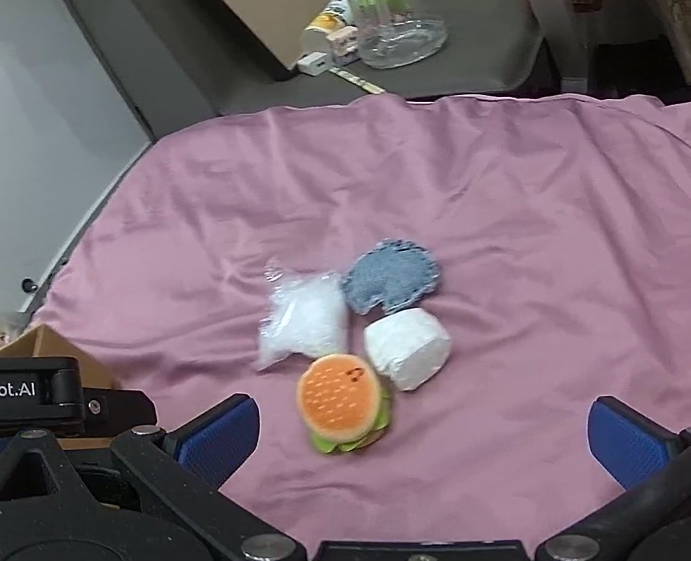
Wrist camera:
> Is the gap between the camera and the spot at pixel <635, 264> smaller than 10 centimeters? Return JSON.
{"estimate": false}
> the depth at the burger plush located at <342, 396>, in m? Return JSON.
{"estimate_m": 0.278}
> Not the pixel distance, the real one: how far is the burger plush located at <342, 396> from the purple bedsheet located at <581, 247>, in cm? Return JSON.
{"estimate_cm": 16.9}
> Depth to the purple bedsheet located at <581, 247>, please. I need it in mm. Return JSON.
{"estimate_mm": 293}
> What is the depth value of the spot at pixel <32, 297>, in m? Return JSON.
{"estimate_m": 1.342}
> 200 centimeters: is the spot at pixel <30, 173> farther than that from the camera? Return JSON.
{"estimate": false}
